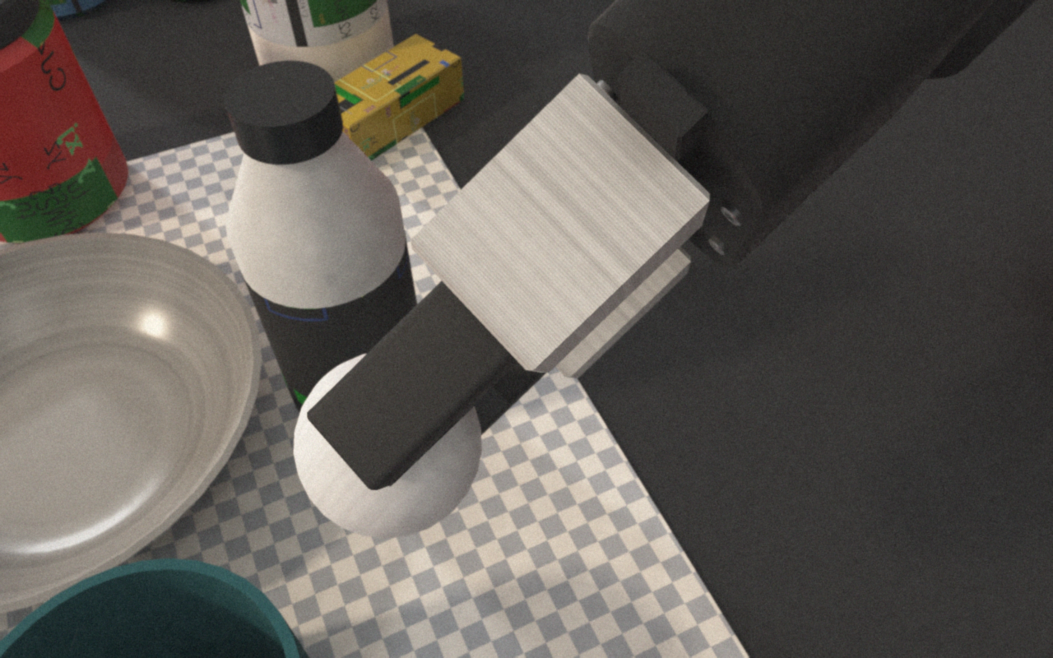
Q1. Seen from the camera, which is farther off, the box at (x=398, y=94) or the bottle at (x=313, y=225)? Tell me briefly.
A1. The box is further.

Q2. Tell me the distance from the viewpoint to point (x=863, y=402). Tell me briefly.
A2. Point (x=863, y=402) sits about 13.6 in away.

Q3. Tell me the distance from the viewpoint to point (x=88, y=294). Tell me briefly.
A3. The camera is 14.2 in from point (x=88, y=294).

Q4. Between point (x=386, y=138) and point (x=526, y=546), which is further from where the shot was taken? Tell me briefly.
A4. It would be point (x=386, y=138).

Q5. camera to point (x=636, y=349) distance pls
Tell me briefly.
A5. Close to 14.3 in.

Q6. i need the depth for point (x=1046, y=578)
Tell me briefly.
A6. Around 11.8 in.

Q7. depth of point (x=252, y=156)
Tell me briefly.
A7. Approximately 9.2 in.

